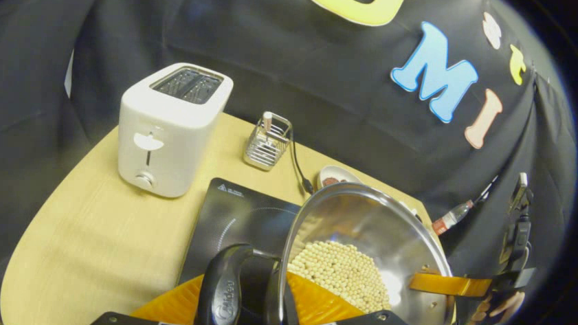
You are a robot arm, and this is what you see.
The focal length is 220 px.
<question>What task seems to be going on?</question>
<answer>The gripper seems to be handling a metal bowl or pan of small pale pellets over the cooktop.</answer>
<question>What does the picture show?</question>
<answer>A gripper's view of a light wooden table with a white toaster, a black cooktop, a small metal grater-like item and a metal bowl of small pale pellets, in front of black fabric with colourful letters.</answer>
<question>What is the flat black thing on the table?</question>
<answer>A portable cooktop.</answer>
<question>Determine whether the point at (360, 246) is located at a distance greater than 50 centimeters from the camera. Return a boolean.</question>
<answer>false</answer>
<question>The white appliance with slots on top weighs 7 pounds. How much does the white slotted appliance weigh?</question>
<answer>It weighs 7 pounds.</answer>
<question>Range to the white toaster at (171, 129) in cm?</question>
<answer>22.9 centimeters</answer>
